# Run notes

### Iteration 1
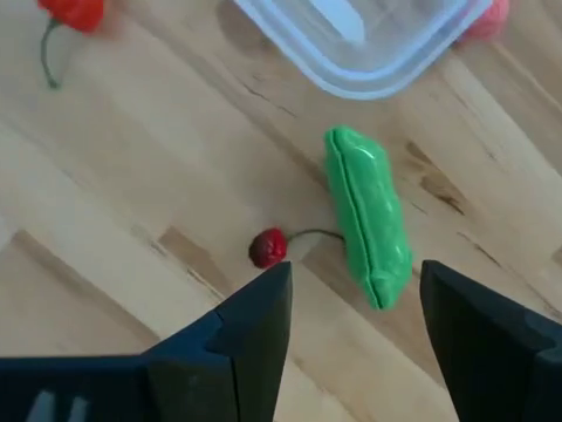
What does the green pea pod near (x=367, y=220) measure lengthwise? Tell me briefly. I'd put the green pea pod near (x=367, y=220) at 9.1cm.
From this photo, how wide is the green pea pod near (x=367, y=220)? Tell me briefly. 3.2cm or so.

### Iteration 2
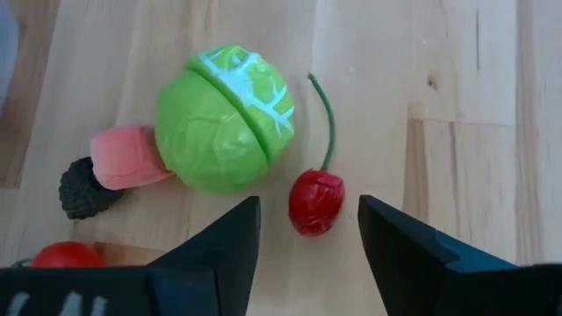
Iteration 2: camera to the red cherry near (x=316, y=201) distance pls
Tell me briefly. Estimated at 10.6cm.
